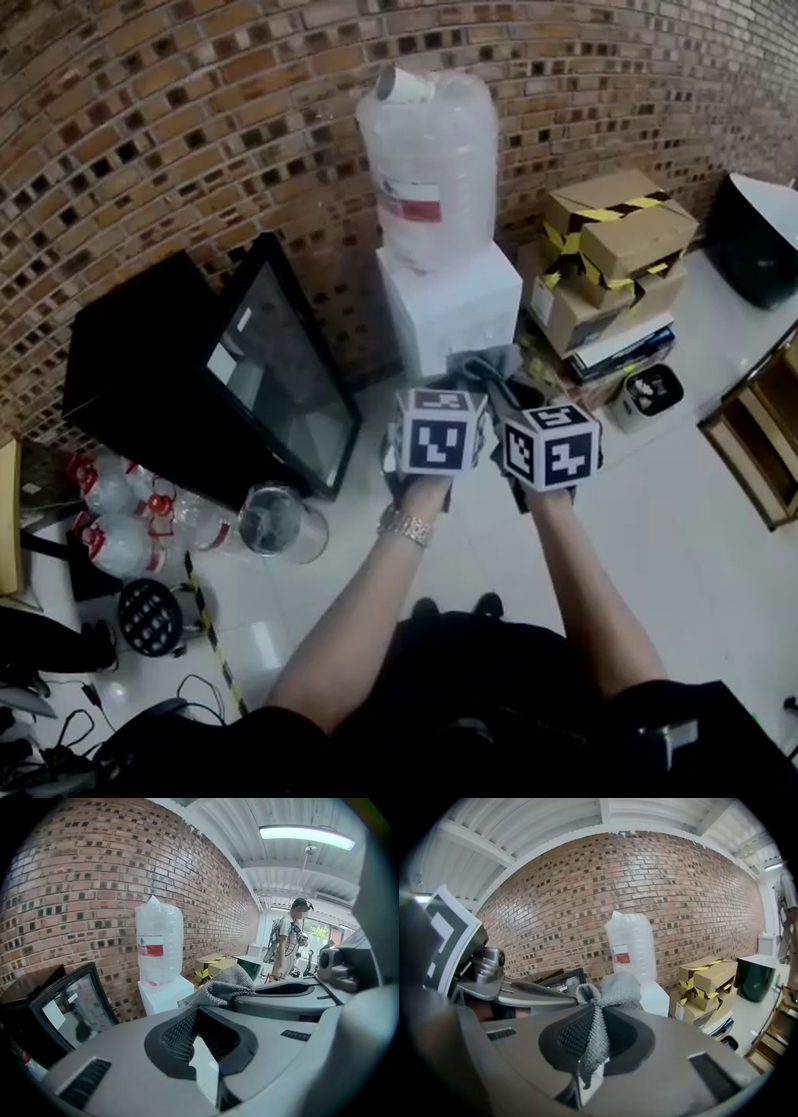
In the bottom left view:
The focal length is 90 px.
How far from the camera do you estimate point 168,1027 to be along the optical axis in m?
0.06

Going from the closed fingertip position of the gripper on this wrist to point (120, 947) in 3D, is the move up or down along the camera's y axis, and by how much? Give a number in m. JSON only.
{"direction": "up", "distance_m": 0.113}

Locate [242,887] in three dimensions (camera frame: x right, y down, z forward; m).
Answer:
(0.956, -1.552, 1.758)

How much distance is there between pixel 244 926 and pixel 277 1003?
9.251 feet

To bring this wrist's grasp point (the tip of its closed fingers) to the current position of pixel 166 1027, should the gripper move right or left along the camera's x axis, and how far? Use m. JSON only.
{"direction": "left", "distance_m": 0.033}

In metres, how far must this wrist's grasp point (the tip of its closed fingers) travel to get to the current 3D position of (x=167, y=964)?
0.41

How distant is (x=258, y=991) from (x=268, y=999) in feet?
0.09

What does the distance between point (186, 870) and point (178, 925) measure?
714mm

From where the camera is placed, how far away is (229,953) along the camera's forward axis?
6.465 feet

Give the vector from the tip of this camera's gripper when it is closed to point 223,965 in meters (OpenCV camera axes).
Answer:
(0.190, 0.029, 0.667)

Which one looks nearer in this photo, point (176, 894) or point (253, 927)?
point (176, 894)

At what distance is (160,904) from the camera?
0.37 meters

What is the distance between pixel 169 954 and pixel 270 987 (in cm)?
44.2

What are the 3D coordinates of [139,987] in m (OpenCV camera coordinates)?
(-0.407, 0.208, 0.551)

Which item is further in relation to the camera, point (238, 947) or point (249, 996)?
point (238, 947)

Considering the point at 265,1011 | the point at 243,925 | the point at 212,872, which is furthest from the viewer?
the point at 243,925

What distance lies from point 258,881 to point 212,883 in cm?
232.5

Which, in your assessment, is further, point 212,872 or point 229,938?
point 229,938

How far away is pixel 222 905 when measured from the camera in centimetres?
131.3

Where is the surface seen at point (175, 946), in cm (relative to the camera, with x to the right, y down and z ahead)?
(-12.7, -5.0, 47.7)

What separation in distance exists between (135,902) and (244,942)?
289.7cm

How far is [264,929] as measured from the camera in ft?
12.68

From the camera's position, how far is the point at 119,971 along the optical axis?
1.762 feet

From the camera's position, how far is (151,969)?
439 millimetres

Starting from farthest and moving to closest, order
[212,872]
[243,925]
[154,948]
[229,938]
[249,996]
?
1. [243,925]
2. [229,938]
3. [212,872]
4. [154,948]
5. [249,996]

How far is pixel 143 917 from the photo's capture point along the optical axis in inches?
14.17

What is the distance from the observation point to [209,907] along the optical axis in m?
1.11
